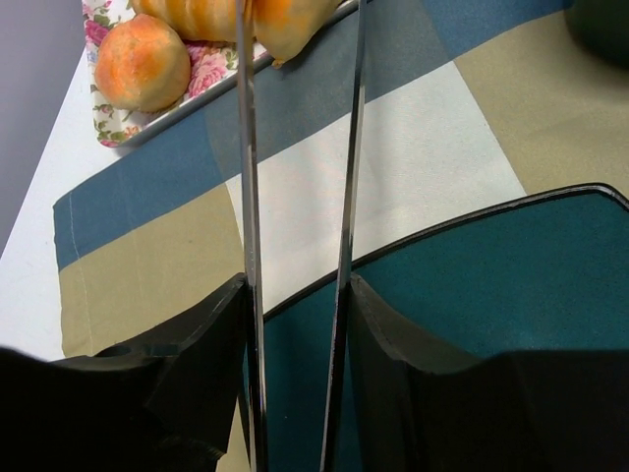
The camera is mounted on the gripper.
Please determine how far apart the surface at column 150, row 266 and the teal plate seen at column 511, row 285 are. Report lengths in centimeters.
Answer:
20.1
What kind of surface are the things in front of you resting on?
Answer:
They are resting on a cloth with blue, grey, tan and white blocks of colour.
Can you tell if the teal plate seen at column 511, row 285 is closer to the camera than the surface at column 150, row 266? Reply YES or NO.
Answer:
YES
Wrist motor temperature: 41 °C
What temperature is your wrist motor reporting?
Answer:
41 °C
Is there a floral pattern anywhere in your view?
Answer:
Yes, there is a floral pattern on the tray at the top left.
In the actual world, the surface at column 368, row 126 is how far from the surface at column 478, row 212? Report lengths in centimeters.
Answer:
7.4
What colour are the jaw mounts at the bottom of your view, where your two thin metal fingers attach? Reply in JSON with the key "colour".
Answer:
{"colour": "black"}
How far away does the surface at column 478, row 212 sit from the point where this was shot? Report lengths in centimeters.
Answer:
15.5
